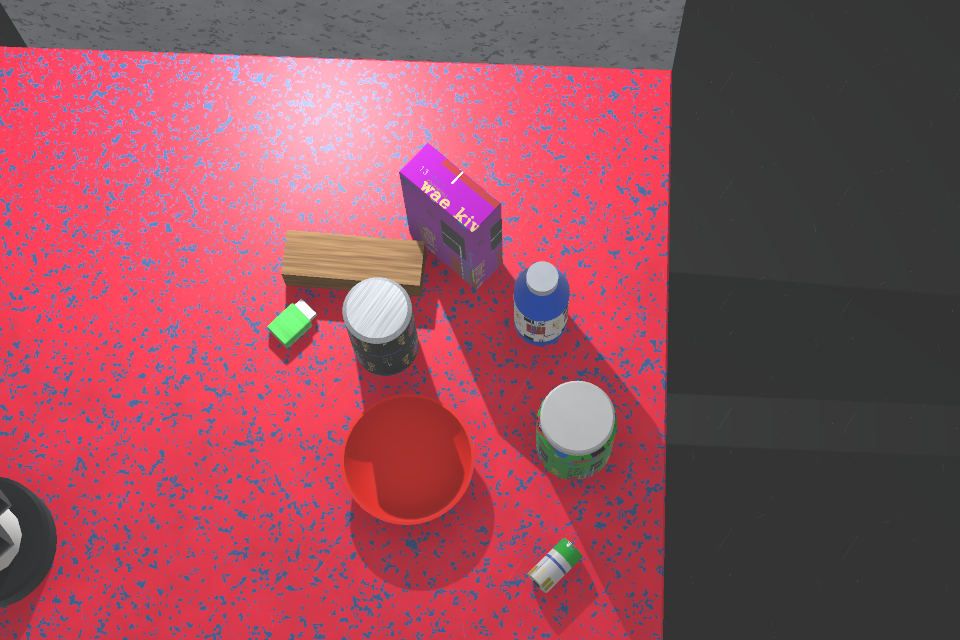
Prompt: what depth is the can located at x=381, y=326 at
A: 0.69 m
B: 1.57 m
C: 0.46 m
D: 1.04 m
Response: B

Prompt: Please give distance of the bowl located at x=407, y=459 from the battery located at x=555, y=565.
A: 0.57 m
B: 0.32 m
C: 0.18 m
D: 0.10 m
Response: C

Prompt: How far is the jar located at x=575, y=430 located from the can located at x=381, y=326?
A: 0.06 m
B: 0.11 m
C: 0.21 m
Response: C

